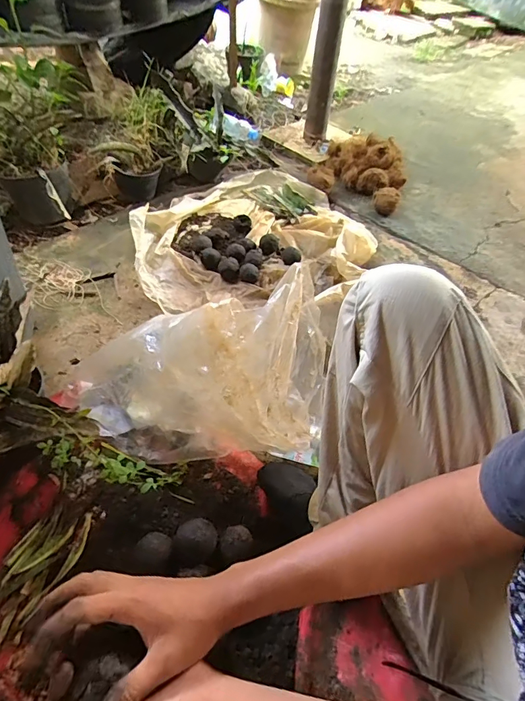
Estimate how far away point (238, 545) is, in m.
0.574
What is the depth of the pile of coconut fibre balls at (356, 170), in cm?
137.6
